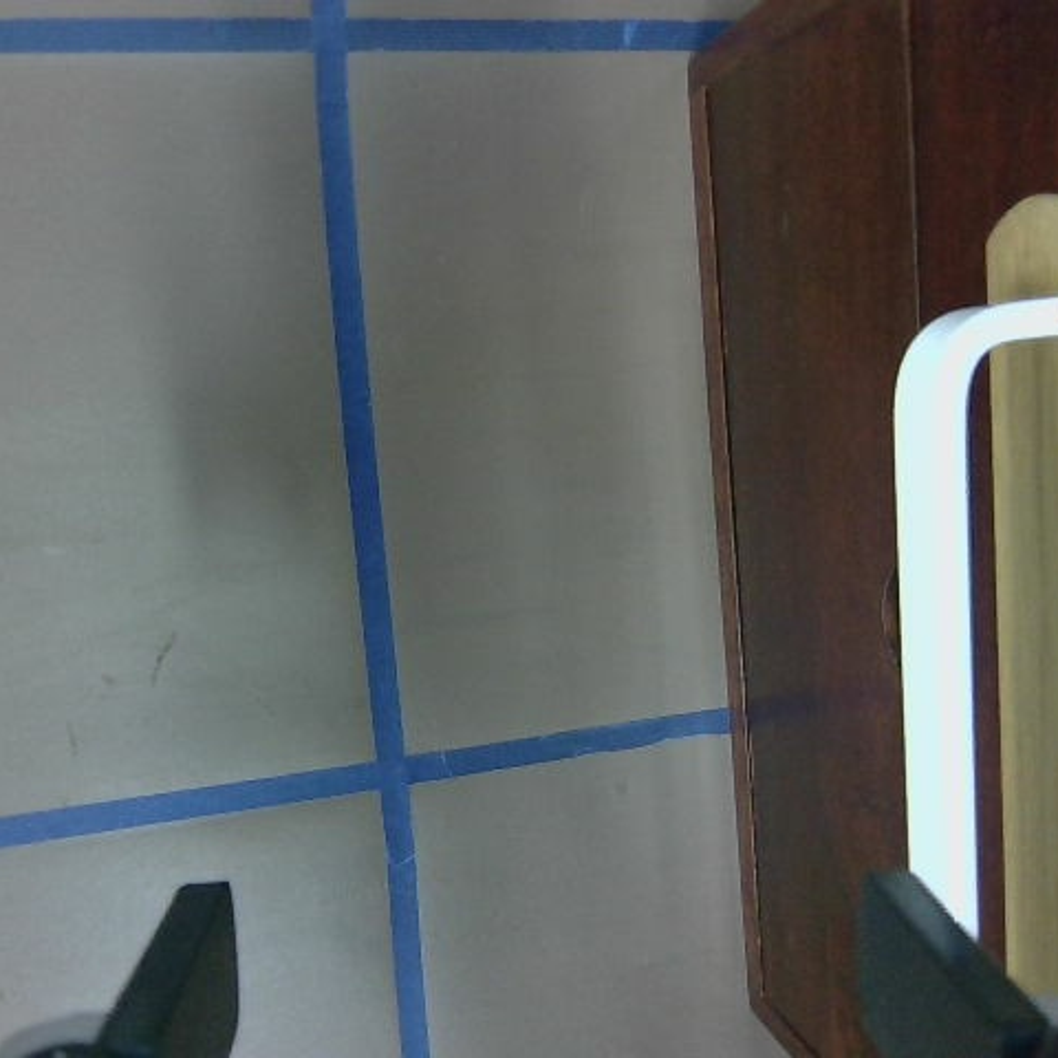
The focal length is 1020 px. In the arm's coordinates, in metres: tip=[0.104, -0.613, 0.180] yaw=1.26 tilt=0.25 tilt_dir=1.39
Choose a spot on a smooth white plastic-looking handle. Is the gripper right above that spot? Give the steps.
Smooth white plastic-looking handle: at (951, 347)
Going straight down, the gripper lands at: (364, 662)
Gap right in the image ≈ 0.090 m
Gap up in the image ≈ 0.088 m
Image right, in the arm's axes = (cos(yaw), sin(yaw)) = (cos(1.26), sin(1.26)) = (0.306, 0.952)
Image up, in the arm's axes = (-sin(yaw), cos(yaw)) = (-0.952, 0.306)
Move = gap right × image right + gap up × image up = 0.090 × (0.306, 0.952) + 0.088 × (-0.952, 0.306) = (-0.056, 0.113) m
Goal = tip + move = (0.104, -0.613) + (-0.056, 0.113) = (0.048, -0.500) m
Distance to move = √((-0.056)² + 0.113²) = 0.126 m
Lined up (within 0.02 m)? 0.126 ≥ 0.02, so no
